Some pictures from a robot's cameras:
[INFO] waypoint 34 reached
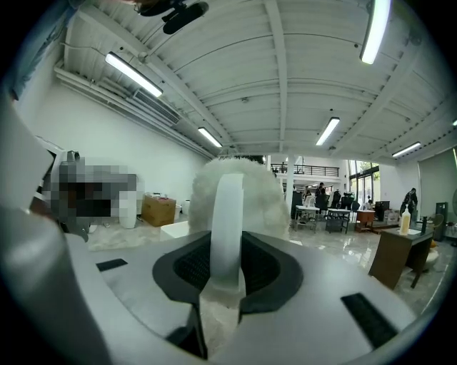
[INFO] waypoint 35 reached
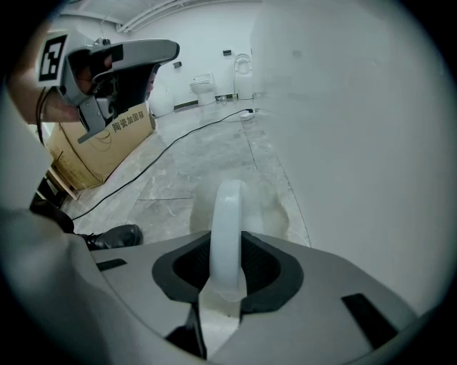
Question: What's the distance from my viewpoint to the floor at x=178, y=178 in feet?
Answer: 1.1 ft.

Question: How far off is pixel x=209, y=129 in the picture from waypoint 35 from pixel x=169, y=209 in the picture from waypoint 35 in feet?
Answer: 1.9 ft.

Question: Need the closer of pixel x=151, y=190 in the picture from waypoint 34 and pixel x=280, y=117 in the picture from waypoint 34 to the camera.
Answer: Pixel x=280, y=117 in the picture from waypoint 34.

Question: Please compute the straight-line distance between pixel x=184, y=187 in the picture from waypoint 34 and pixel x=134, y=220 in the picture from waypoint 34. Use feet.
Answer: 7.4 ft.

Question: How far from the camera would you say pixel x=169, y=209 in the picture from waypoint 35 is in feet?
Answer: 0.8 ft.

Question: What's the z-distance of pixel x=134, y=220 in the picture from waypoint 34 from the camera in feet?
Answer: 6.0 ft.

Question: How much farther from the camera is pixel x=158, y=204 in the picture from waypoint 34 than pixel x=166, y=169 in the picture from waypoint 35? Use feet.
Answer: 6.2 ft.

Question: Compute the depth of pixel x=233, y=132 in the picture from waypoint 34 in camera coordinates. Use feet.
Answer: 11.0 ft.

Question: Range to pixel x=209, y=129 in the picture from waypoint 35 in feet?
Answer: 2.2 ft.

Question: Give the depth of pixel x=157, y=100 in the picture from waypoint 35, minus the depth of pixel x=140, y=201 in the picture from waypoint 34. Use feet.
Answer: -1.8 ft.

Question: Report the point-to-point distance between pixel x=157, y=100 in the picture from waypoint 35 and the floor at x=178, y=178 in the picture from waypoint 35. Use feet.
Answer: 9.6 ft.

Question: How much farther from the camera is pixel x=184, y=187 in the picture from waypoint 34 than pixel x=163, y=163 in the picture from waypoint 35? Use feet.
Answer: 11.7 ft.

